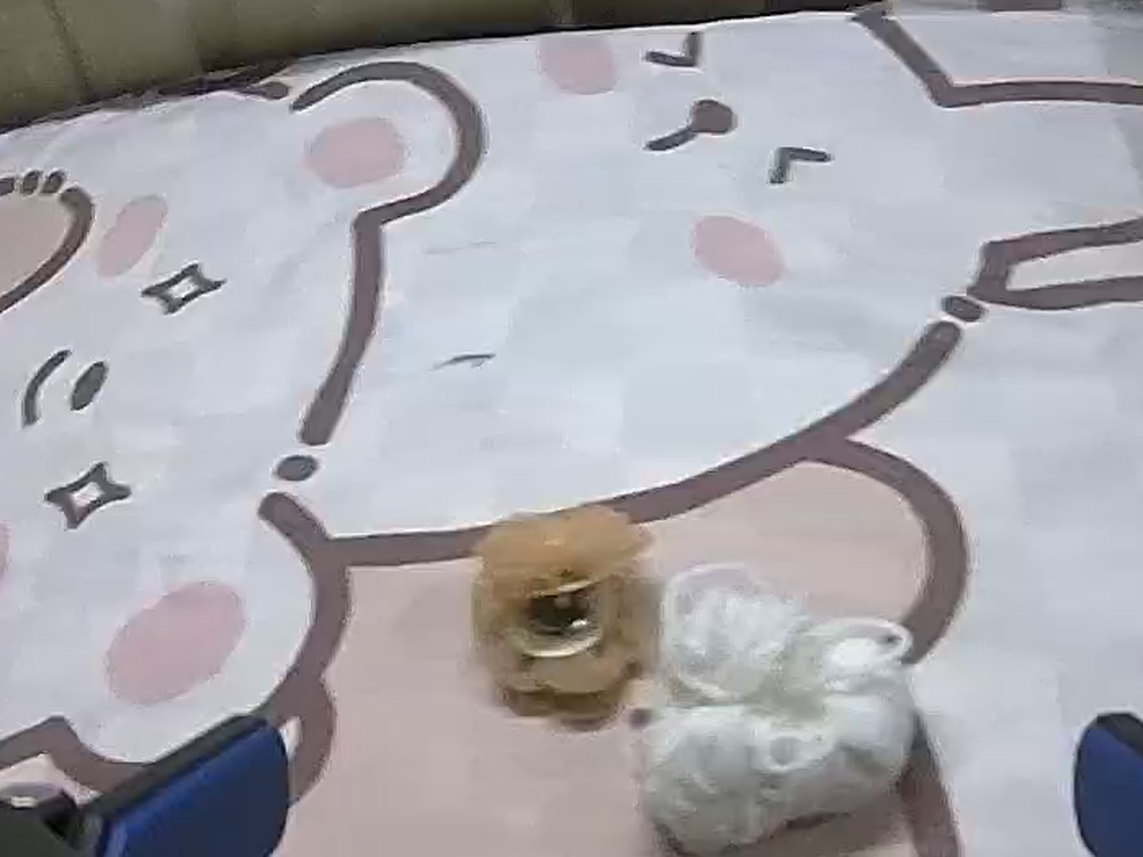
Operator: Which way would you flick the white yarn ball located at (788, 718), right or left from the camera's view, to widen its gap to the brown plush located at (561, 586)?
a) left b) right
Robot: b)
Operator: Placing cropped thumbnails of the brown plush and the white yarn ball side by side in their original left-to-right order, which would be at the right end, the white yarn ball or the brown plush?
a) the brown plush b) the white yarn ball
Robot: b)
